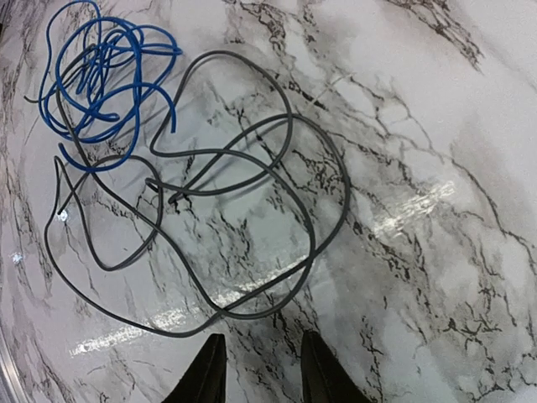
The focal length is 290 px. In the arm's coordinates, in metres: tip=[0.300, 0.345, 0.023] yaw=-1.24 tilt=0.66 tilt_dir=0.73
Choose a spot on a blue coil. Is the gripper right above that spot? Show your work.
Blue coil: pixel (120, 46)
Spot straight below the gripper: (274, 335)
Offset right in the picture ≈ -0.097 m
Offset up in the picture ≈ 0.158 m
Picture right, in the arm's axes = (cos(yaw), sin(yaw)) = (cos(-1.24), sin(-1.24)) = (0.325, -0.946)
Picture up, in the arm's axes = (-sin(yaw), cos(yaw)) = (0.946, 0.325)
Move = offset right * picture right + offset up * picture up = -0.097 * (0.325, -0.946) + 0.158 * (0.946, 0.325) = (0.118, 0.143) m
Target = tip + move = (0.300, 0.345) + (0.118, 0.143) = (0.418, 0.488) m
Distance to move = sqrt(0.118^2 + 0.143^2) = 0.185 m
Lined up (within 0.02 m)? 0.185 >= 0.02, so no
